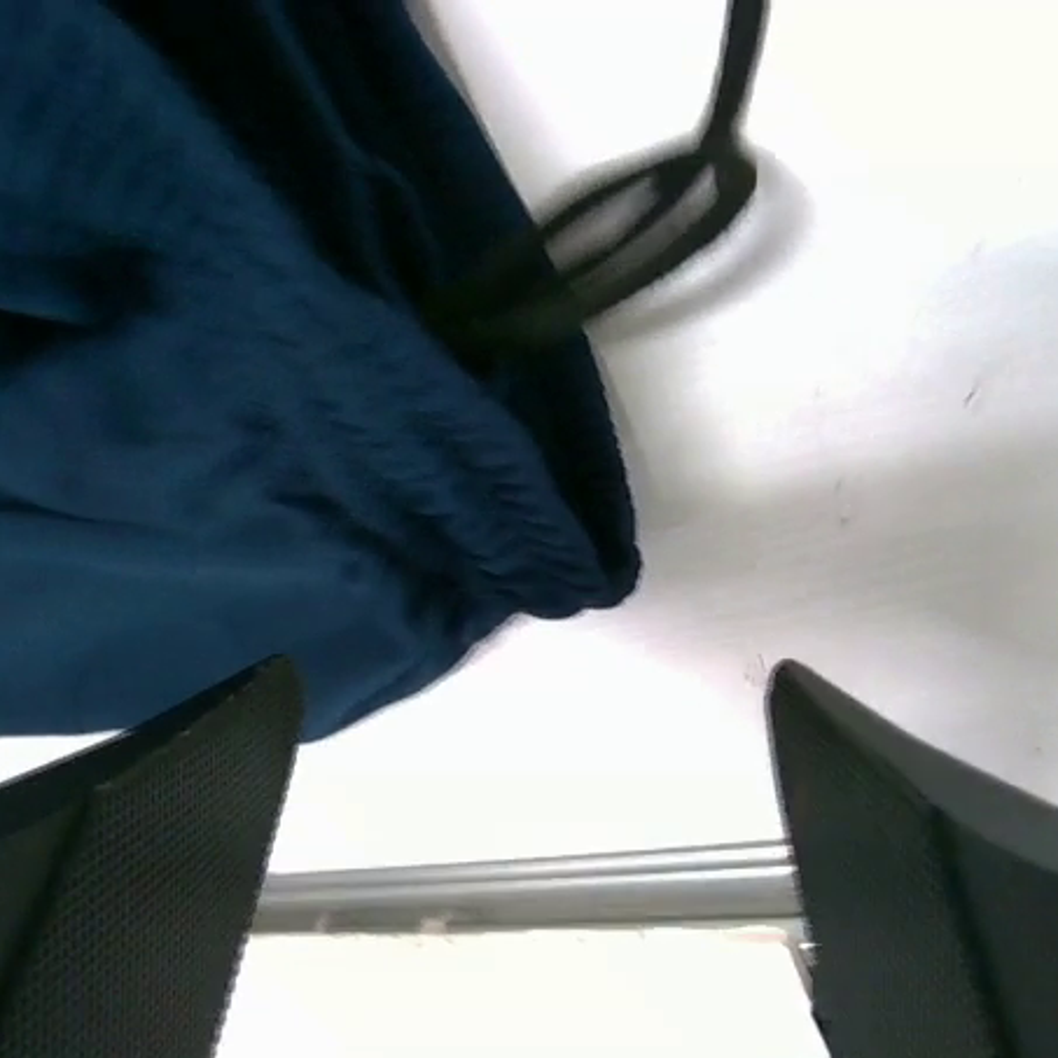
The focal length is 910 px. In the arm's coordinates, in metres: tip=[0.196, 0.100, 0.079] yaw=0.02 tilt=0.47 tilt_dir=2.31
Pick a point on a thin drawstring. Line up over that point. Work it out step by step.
Thin drawstring: pixel (514, 304)
Where the gripper would land: (635, 519)
Error right in the picture ≈ -0.024 m
Error up in the picture ≈ 0.046 m
Picture right, in the arm's axes = (cos(yaw), sin(yaw)) = (cos(0.02), sin(0.02)) = (1.000, 0.020)
Picture up, in the arm's axes = (-sin(yaw), cos(yaw)) = (-0.020, 1.000)
Move = error right × picture right + error up × picture up = -0.024 × (1.000, 0.020) + 0.046 × (-0.020, 1.000) = (-0.025, 0.046) m
Goal = tip + move = (0.196, 0.100) + (-0.025, 0.046) = (0.171, 0.146) m
Length of the move = √((-0.025)² + 0.046²) = 0.052 m
Lined up already (within 0.02 m)? 0.052 ≥ 0.02, so no
